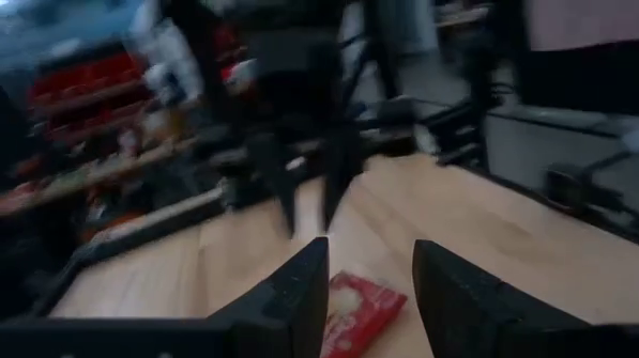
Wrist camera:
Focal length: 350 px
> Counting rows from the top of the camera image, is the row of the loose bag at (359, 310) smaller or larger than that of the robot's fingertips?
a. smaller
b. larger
b
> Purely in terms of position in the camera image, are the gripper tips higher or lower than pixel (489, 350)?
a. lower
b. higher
b
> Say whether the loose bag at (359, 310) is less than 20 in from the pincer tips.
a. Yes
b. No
a
